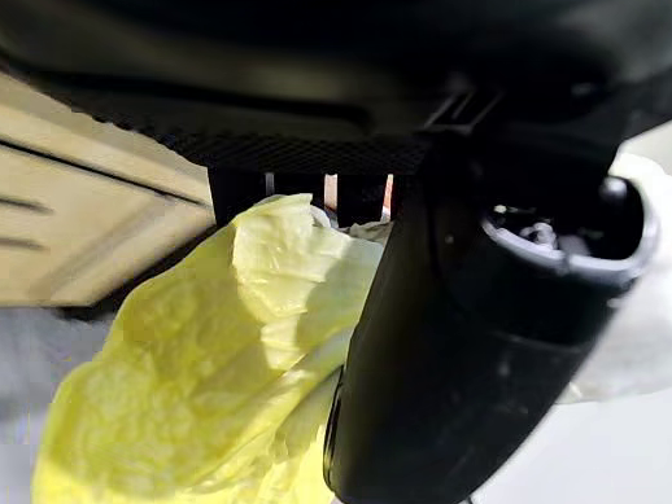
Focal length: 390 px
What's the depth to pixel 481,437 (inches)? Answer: 2.3 inches
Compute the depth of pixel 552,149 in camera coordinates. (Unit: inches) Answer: 2.0 inches
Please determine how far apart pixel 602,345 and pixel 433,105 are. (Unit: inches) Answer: 3.4 inches
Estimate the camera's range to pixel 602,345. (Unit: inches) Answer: 4.0 inches
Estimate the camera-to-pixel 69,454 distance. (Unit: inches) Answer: 4.0 inches
